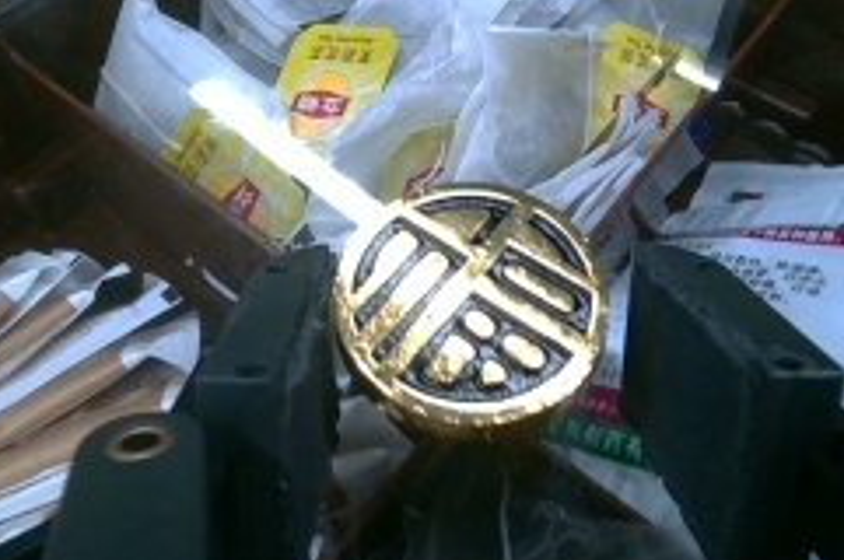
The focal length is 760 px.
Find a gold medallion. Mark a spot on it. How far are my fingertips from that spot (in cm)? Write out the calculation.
Where the fingertips would meet: pixel (475, 292), depth: about 11.2 cm
Gold medallion: pixel (471, 306), depth: about 9.1 cm
Forward = object depth - fingertip depth = 9.1 - 11.2 = -2.1 cm
Right of the fingertips: about -0.2 cm
Down from the fingertips: about 0.0 cm
Total distance = sqrt(forward^2 + right^2 + down^2) = sqrt((-2.1)^2 + (-0.2)^2 + 0.0^2) = 2.1 cm
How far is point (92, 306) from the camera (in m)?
0.144
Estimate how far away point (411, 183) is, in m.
0.147
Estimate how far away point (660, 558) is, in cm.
10.2
